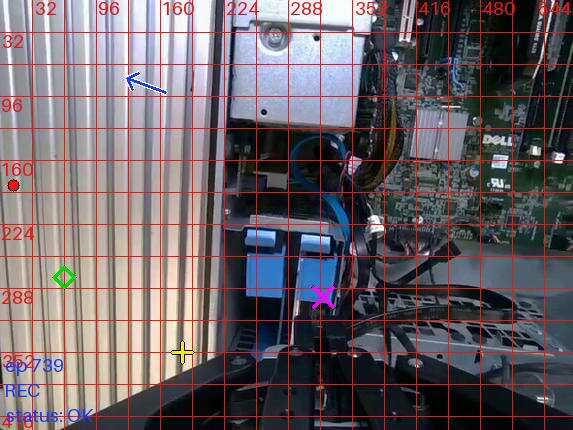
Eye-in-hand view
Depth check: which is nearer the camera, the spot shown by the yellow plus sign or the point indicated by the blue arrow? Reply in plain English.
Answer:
That would be the point indicated by the blue arrow.
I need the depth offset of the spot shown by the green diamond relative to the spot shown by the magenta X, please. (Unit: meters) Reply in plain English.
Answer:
by 0.180 meters
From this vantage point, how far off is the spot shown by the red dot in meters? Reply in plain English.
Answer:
It's roughly 0.368 meters from the lens.
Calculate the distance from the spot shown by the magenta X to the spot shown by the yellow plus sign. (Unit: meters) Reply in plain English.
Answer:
Just about 0.258 meters.
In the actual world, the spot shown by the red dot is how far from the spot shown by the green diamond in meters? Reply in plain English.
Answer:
Just about 0.109 meters.
